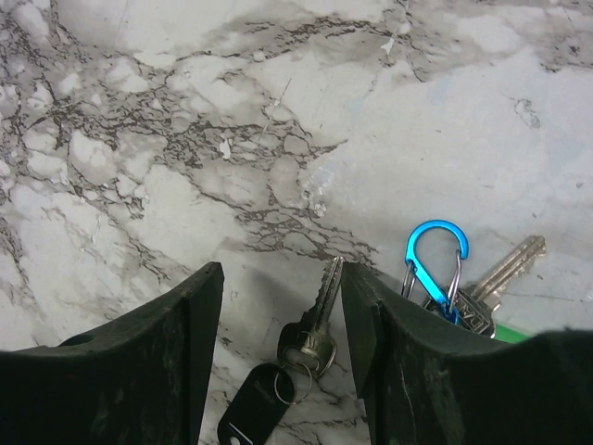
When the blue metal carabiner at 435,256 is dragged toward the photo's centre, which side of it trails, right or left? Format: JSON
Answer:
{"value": "right"}
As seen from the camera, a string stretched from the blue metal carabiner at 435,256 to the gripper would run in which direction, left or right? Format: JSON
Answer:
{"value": "left"}
